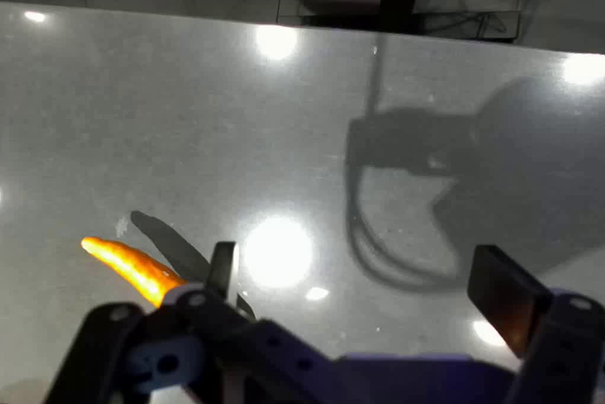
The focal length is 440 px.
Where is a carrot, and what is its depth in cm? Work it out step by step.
Position in the image: (147, 274)
Endpoints: (121, 276), (141, 251)
Size in the image = √((141 − 121)² + (276 − 251)²) = 32 px
True size ≈ 2.2 cm
Depth = focal length × true size / size in the image = 440 × 2.2 / 32 = 30.3 cm
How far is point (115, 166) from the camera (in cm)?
36.6
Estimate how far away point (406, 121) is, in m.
0.312
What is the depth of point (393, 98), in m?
0.312
